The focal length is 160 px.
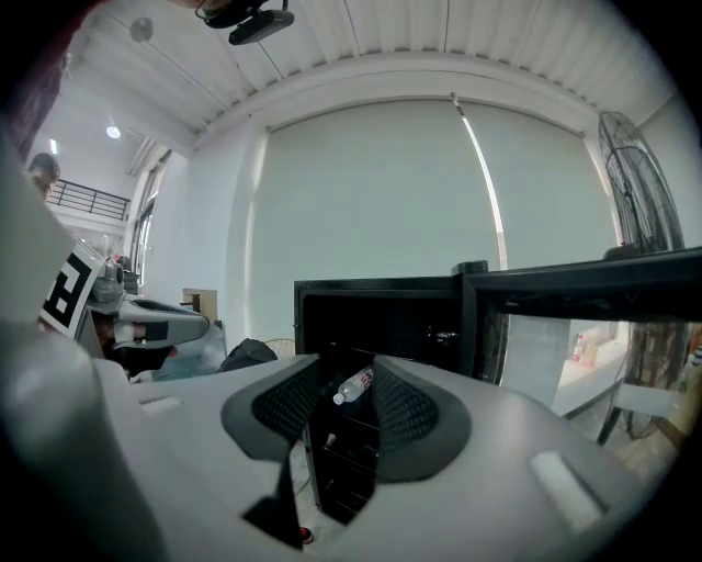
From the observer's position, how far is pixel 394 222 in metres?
0.880

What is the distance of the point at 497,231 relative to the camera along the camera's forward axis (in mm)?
726

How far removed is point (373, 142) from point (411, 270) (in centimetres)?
89.0

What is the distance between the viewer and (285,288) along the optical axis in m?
1.066

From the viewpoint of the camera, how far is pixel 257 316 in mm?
1145

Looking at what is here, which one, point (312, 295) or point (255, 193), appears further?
point (255, 193)

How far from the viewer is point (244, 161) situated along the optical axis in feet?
3.310

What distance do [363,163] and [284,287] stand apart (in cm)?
96.7

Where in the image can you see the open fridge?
(422, 313)

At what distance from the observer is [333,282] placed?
33.0 cm

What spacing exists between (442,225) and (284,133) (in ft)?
4.888

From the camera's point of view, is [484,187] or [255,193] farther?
[255,193]

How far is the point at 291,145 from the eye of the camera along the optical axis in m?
1.089

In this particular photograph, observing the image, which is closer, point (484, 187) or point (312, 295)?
point (312, 295)

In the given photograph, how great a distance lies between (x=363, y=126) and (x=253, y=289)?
1.452m

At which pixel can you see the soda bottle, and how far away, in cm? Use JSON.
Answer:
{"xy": [353, 385], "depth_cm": 45.0}

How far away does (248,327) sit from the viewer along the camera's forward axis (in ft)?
3.772

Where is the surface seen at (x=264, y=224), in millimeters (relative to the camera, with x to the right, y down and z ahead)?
(-636, -400, 1126)

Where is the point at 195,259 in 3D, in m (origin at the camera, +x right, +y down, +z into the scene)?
(-1.247, -0.147, 1.047)
